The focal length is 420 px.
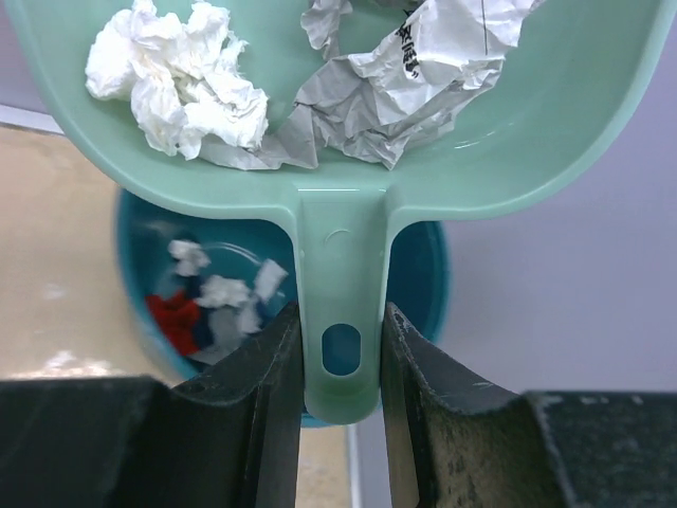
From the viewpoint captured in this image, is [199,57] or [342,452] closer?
[199,57]

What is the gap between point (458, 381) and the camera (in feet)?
0.262

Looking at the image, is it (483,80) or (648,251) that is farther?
(648,251)

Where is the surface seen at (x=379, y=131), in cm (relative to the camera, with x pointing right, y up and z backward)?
(0.9, 3.7, -12.1)

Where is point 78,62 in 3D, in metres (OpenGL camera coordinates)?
(-0.066, 0.049, -0.101)

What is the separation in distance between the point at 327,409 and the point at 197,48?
0.116 m

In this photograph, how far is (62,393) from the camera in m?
0.034

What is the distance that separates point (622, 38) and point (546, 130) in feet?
0.086

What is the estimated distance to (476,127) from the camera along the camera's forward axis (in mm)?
128

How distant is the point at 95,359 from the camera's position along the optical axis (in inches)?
17.06

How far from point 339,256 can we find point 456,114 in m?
0.053

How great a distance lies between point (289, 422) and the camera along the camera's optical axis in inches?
3.64

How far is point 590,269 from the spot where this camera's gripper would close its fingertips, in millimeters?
268

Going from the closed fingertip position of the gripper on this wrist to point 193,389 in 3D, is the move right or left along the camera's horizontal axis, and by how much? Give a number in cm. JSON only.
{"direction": "left", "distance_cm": 2.6}

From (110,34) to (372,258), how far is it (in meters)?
0.091

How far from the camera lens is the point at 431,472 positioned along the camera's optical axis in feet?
0.212

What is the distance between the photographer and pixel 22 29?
0.087 meters

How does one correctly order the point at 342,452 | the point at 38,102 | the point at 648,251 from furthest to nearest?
the point at 342,452 > the point at 38,102 > the point at 648,251

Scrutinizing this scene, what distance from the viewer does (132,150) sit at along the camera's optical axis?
10.8 cm

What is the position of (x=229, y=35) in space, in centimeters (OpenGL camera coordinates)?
(-3.5, 6.8, -12.4)

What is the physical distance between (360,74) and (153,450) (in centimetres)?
10.3

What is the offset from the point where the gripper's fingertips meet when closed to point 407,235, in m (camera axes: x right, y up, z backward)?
(0.053, 0.039, -0.207)

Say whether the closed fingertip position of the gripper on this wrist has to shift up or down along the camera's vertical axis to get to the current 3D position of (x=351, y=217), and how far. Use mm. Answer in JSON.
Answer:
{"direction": "up", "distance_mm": 30}

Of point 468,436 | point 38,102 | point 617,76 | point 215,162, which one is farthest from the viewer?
point 38,102

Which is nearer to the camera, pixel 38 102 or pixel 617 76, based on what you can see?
pixel 617 76

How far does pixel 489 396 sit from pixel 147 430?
0.182ft

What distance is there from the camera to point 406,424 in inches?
3.19
